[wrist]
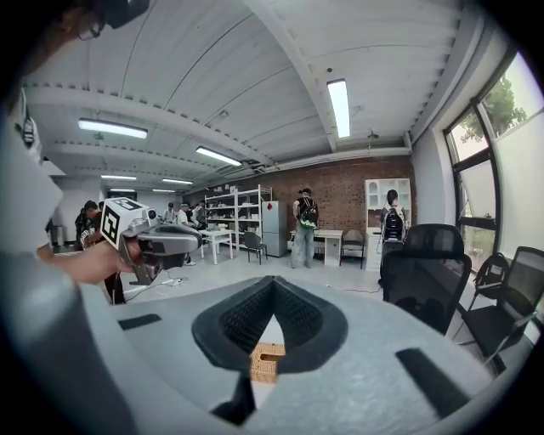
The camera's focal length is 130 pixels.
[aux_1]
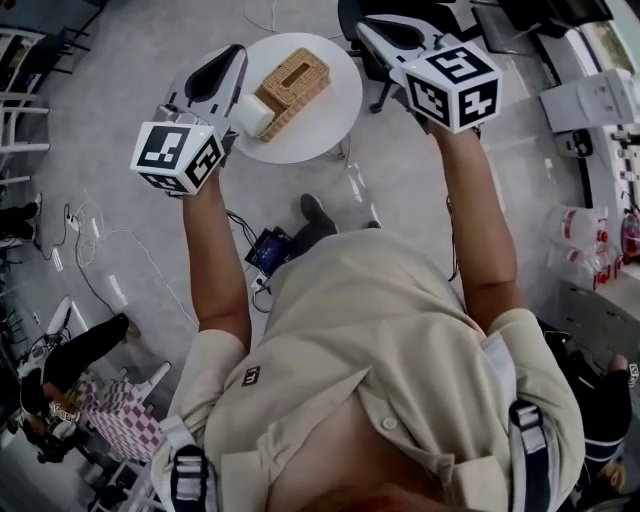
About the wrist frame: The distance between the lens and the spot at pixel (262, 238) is 367 cm.
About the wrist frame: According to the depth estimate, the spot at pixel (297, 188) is 367 cm from the camera.
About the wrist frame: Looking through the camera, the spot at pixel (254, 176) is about 453 cm away.
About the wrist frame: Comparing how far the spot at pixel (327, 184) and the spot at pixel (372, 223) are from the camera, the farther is the spot at pixel (327, 184).
